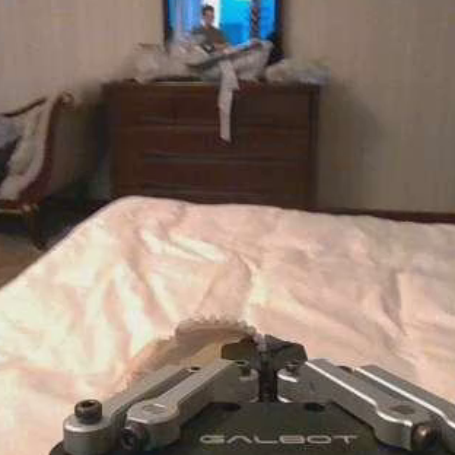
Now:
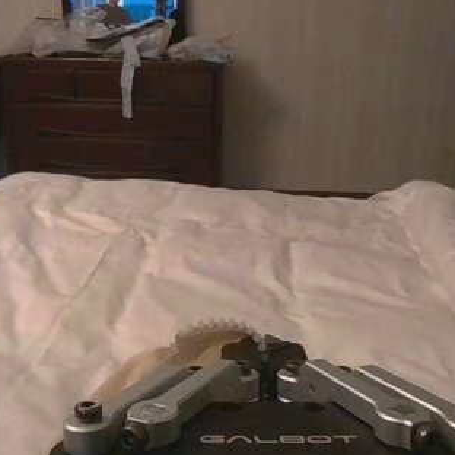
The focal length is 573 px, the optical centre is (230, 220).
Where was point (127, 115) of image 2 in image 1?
[225, 137]
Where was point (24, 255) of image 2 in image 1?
[135, 283]
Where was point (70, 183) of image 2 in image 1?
[175, 207]
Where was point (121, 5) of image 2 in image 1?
[216, 26]
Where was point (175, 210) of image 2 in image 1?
[279, 238]
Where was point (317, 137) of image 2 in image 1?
[416, 157]
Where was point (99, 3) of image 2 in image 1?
[195, 26]
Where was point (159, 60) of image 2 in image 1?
[257, 82]
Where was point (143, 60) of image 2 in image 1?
[241, 83]
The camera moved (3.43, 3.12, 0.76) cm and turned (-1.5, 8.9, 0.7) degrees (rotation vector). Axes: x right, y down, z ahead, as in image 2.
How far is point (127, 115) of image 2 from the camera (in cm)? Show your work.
Same point in image 1: (225, 137)
Lens distortion: small
Corrected for the turn = (225, 137) rotated by (1.5, -8.9, -0.7) degrees = (134, 121)
Parallax in x = 134 - 127 = 7 px, too small to triangulate
Estimated depth ≈ 299.6 cm
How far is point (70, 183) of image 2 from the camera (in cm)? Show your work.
Same point in image 1: (175, 207)
Lens distortion: small
Corrected for the turn = (175, 207) rotated by (1.5, -8.9, -0.7) degrees = (83, 193)
Parallax in x = 83 - 70 = 13 px
Pixels from centre = 83 - 230 = -147 px
Depth = (focal length · move right - pixels from centre · move ahead) / parallax = (573 · 3.43 - (-147) · 0.76) / 13 = (1965.39 - (-111.72)) / 13 = 2077.11 / 13 = 159.8 cm
